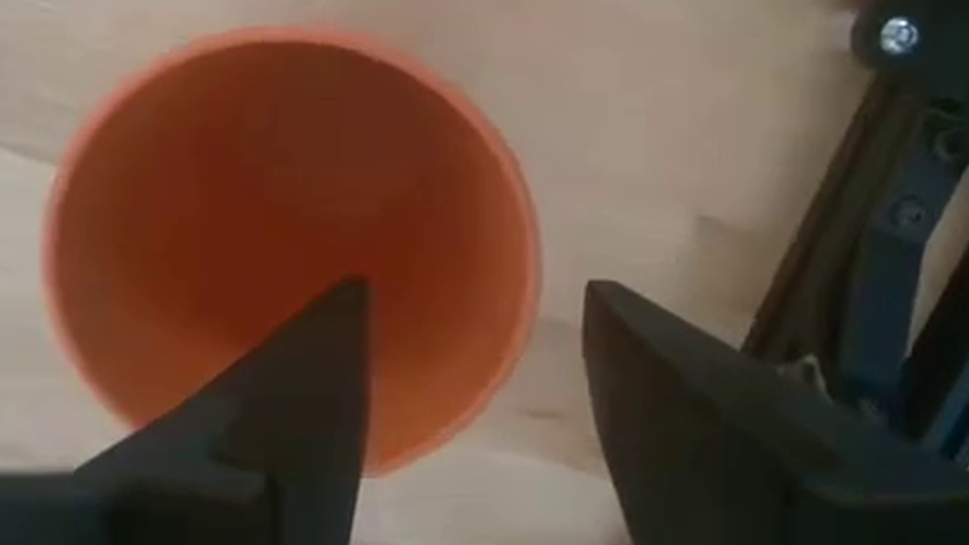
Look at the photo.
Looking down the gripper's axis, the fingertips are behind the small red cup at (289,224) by 8.7 cm.
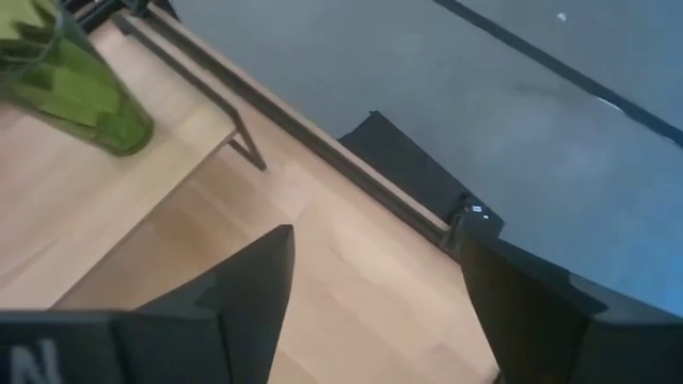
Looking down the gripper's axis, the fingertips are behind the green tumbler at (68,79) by 18.3 cm.
